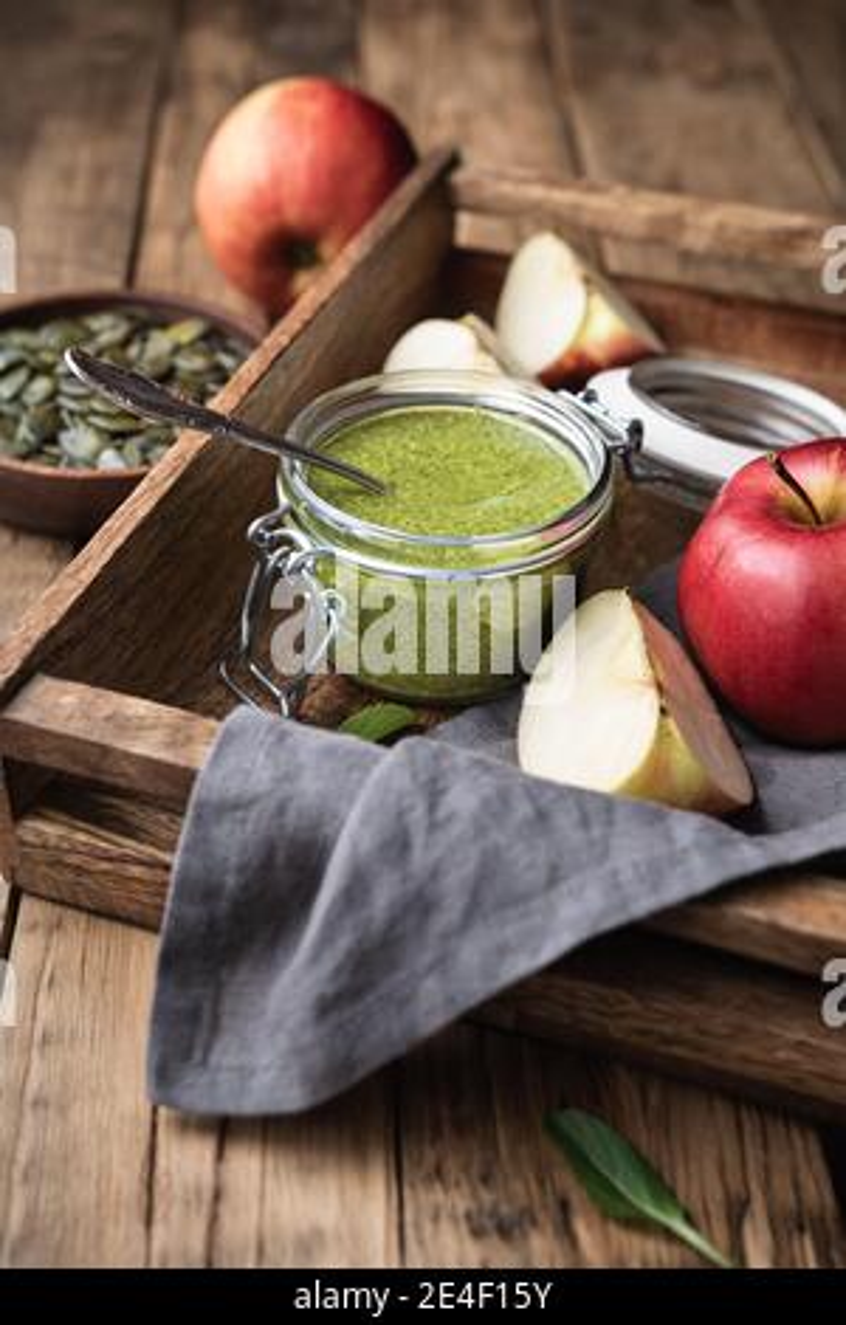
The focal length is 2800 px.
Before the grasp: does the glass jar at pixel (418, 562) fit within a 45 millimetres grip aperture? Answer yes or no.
no
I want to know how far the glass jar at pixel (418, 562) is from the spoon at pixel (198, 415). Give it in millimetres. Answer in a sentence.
The glass jar at pixel (418, 562) and the spoon at pixel (198, 415) sit about 75 millimetres from each other.
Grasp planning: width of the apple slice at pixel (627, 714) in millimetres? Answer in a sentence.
The apple slice at pixel (627, 714) has a width of 46 millimetres.
